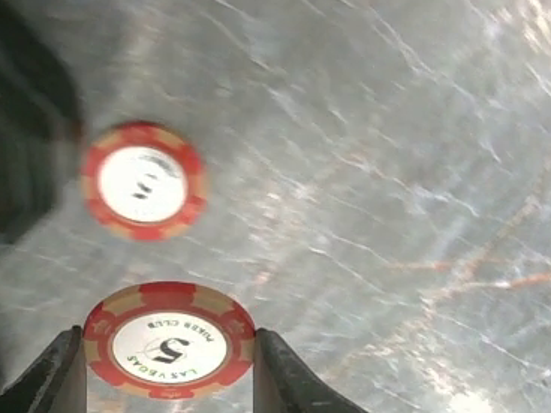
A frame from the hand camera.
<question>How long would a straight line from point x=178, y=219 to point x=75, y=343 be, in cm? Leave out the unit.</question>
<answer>8.7</answer>
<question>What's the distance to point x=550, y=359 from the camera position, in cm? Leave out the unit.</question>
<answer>24.4</answer>
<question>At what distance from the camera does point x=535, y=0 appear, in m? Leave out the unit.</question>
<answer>0.186</answer>
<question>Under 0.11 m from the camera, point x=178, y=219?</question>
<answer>No.</answer>
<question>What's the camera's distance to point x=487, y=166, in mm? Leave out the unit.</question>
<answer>208</answer>
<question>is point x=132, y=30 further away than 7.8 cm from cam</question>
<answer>Yes.</answer>
